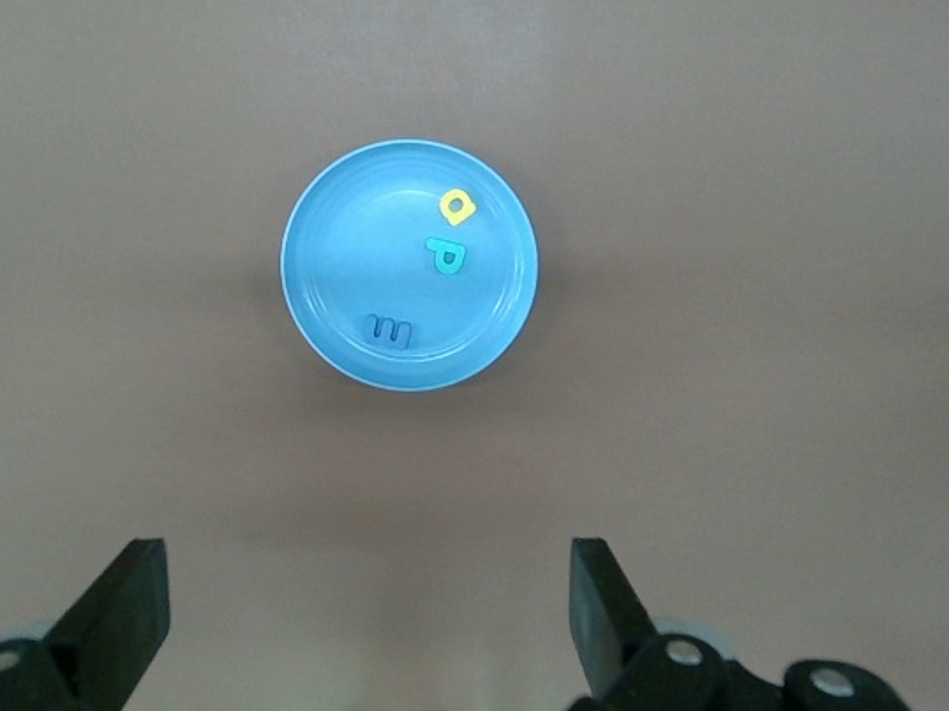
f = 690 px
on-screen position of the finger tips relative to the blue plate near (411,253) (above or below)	Below.
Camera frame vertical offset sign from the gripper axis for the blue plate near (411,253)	Up.
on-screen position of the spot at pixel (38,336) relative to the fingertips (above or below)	Above.
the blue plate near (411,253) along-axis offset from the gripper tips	0.38 m.
